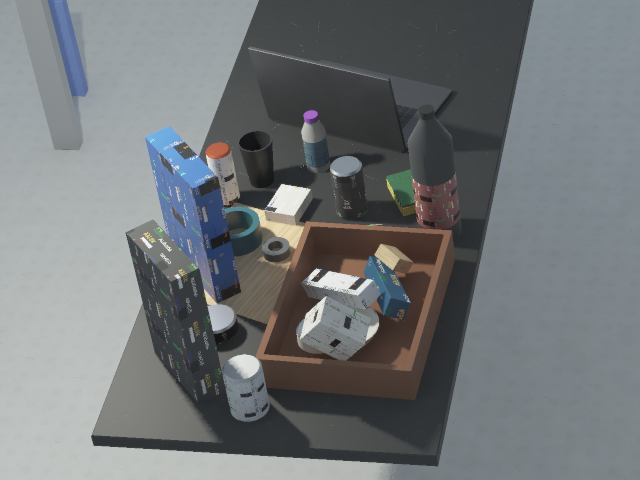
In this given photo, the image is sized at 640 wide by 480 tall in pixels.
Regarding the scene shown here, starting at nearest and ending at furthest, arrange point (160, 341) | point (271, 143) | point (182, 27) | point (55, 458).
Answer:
1. point (160, 341)
2. point (271, 143)
3. point (55, 458)
4. point (182, 27)

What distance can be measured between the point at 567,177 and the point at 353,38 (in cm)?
119.0

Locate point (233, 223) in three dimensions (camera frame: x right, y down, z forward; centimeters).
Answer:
(-18.0, -3.4, 415.3)

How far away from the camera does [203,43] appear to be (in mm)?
6357

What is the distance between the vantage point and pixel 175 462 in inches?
195.28

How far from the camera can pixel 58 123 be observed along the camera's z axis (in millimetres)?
5946

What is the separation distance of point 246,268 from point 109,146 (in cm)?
202.4

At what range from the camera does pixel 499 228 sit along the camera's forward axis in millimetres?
5487

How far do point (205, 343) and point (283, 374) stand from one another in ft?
0.537

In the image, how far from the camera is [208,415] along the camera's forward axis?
3.754 metres

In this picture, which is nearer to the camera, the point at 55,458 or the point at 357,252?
the point at 357,252

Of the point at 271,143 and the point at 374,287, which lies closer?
the point at 374,287

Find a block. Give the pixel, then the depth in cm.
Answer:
(393, 258), 391.3 cm

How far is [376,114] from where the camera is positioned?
4233mm

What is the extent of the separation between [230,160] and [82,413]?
122.5 cm

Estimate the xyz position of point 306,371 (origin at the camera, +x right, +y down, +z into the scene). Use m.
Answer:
(-0.025, 0.246, 3.735)

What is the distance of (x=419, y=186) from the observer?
3961 millimetres

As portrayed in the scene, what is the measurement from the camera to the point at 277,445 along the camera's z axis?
3672 mm

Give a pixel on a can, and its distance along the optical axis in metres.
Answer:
[224,171], 4.164 metres
